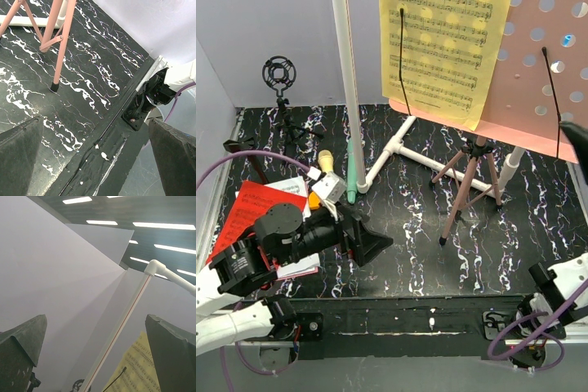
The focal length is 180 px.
Is the tripod legs seen at (61, 45) at a distance of less than 60 centimetres from the tips of the gripper fingers?
=> yes
